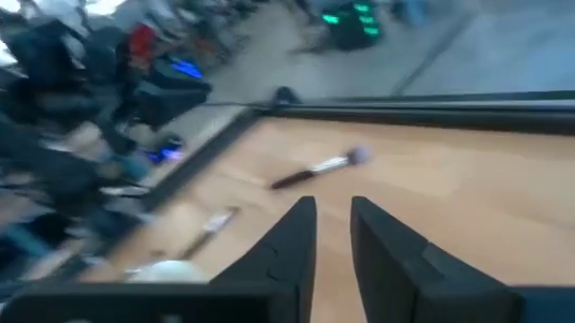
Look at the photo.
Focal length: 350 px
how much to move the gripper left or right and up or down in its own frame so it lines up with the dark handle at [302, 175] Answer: Left by 0.7 centimeters and down by 13.7 centimeters.
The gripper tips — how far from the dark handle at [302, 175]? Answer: 38.0 centimeters.
